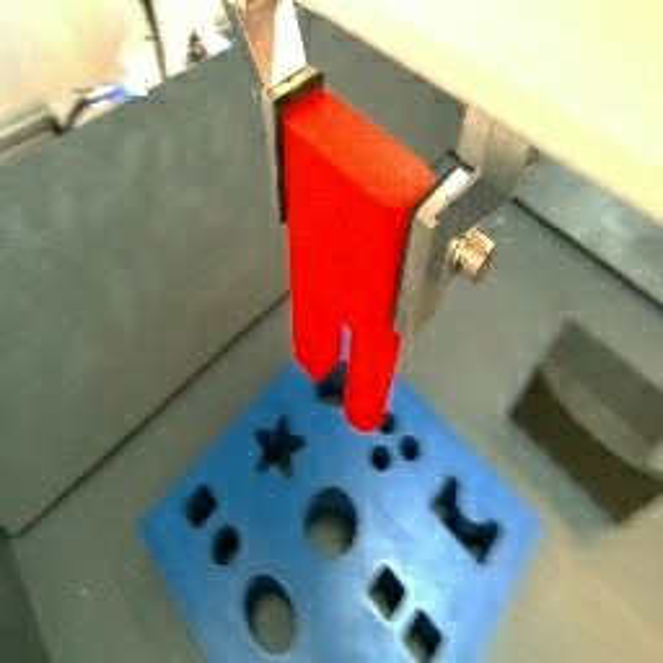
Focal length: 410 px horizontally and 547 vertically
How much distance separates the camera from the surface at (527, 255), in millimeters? roughly 533 mm
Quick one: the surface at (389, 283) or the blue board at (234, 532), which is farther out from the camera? the blue board at (234, 532)
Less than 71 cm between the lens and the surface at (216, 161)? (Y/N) Y
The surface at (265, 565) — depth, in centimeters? roughly 30.7 cm
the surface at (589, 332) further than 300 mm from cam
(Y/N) Y
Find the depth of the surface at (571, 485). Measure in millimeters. roughly 389 mm
